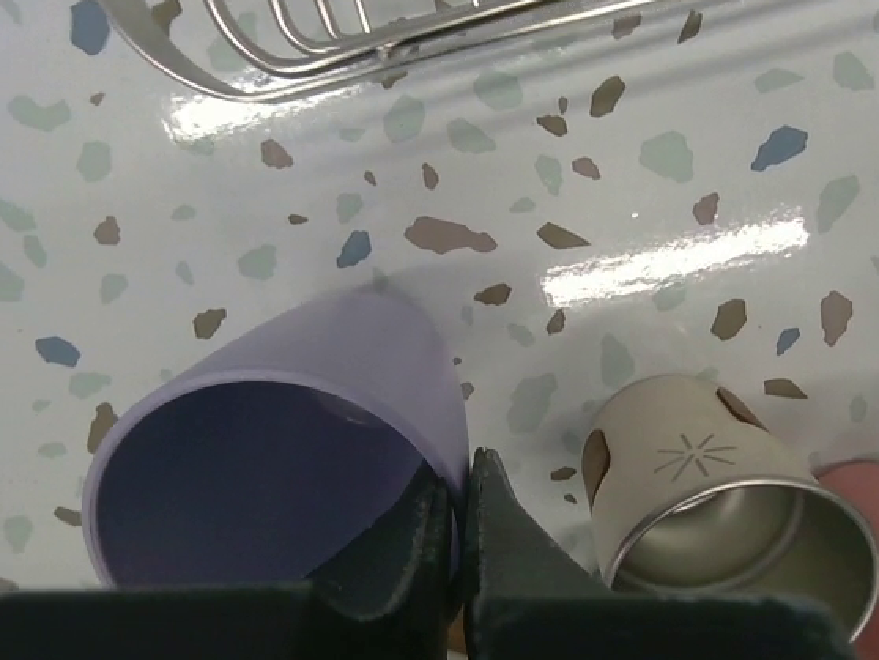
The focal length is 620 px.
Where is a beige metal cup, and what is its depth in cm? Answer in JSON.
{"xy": [772, 528], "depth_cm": 21.8}
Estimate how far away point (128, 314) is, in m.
0.223
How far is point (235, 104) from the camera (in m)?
0.197
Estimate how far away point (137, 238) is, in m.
0.213
